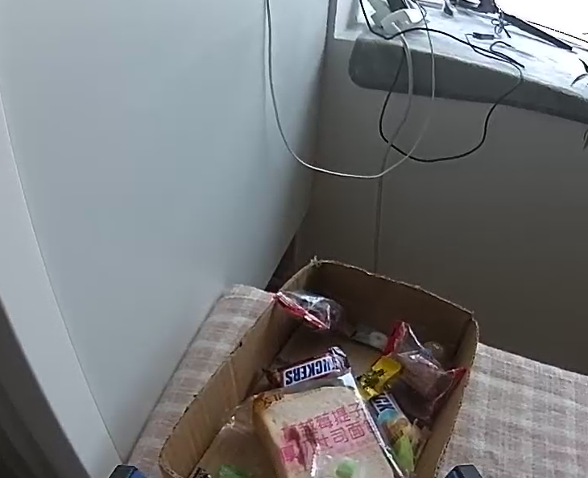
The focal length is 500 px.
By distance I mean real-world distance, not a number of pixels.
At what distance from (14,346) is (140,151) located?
6.12 inches

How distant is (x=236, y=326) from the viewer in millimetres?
477

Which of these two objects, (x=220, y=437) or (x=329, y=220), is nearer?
(x=220, y=437)

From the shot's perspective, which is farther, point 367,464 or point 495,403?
point 495,403

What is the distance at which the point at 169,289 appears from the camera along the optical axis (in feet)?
1.34

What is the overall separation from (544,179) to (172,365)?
633 millimetres

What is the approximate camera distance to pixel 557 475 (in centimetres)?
35.1

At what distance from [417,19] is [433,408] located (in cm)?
64.2

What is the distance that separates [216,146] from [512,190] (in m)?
0.53

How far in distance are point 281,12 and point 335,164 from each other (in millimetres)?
355

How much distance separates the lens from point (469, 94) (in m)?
0.71

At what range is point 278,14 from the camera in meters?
0.52

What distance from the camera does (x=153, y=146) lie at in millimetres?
336

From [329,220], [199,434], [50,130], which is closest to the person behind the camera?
[50,130]

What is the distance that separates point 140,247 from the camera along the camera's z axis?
34.7cm

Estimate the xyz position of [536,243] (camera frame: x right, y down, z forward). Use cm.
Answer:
(41.9, -0.8, 78.9)

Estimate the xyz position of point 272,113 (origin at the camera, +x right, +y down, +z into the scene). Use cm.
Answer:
(-2.5, -15.1, 57.9)

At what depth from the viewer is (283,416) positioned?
0.35 m

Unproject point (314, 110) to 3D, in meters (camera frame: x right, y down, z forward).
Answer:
(0.032, -0.206, 0.771)

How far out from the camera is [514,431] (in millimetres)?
389

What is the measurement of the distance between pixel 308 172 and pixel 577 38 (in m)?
1.04

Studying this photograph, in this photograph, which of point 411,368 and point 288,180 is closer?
point 411,368

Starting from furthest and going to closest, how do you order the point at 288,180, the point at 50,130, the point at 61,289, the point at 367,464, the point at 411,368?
1. the point at 288,180
2. the point at 411,368
3. the point at 367,464
4. the point at 61,289
5. the point at 50,130
